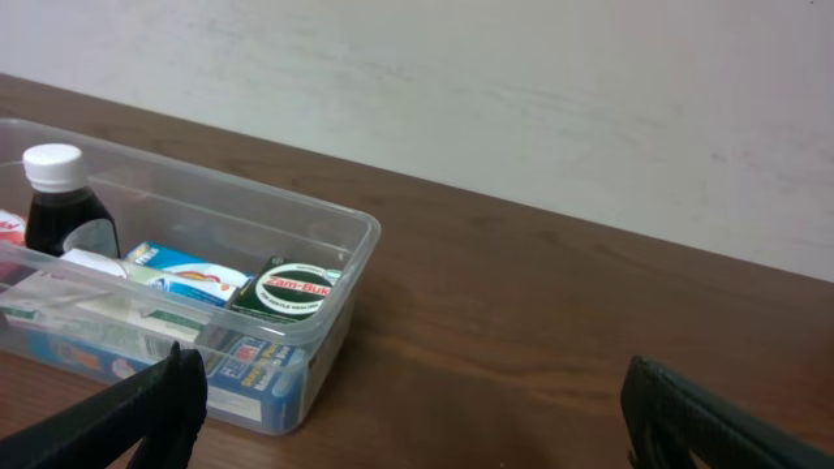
In the photo, the bottle near (71,220) is found to the left of the gripper.
Measured against the claw, the container near (215,215) lies left.
The fingertips would come level with the white ribbed cap near (54,162) after a forward move of 19 cm.
